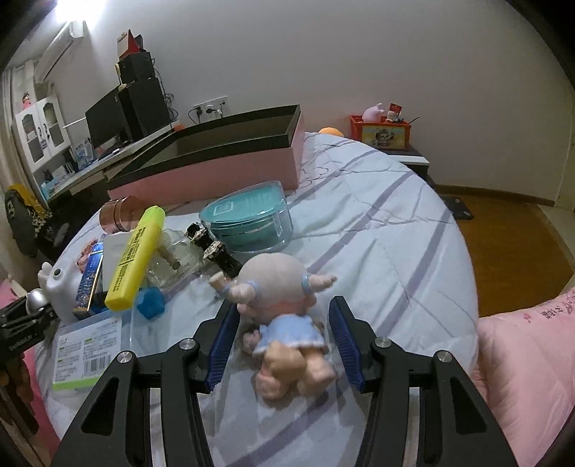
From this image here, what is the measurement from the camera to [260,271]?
0.097 m

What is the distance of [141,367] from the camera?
6.0 centimetres

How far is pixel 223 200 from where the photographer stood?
171 mm

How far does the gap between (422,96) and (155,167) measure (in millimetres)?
1484

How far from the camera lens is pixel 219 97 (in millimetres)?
1102

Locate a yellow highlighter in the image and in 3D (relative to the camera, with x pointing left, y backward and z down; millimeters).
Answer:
(135, 259), at (93, -117, 8)

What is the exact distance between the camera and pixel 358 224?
16.3cm

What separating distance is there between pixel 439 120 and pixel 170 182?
5.151 feet

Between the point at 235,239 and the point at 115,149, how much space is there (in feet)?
5.398

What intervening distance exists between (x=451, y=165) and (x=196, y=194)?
5.610ft

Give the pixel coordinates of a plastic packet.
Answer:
[86,352]

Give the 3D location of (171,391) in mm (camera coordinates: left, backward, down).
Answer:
(33, -49, 43)

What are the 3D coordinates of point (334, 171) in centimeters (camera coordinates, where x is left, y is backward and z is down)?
(-5.7, -23.4, -8.3)

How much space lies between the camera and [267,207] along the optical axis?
14.6cm

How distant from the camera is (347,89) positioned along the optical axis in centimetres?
100.9

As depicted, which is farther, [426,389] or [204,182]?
[204,182]

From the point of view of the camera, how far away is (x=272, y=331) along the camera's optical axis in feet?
0.290

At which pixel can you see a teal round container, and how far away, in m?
(248, 219), 0.143 m

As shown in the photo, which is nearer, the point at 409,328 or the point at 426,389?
the point at 426,389

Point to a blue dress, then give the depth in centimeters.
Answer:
(292, 331), 8.6 centimeters

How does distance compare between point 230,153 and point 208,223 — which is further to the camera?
point 230,153
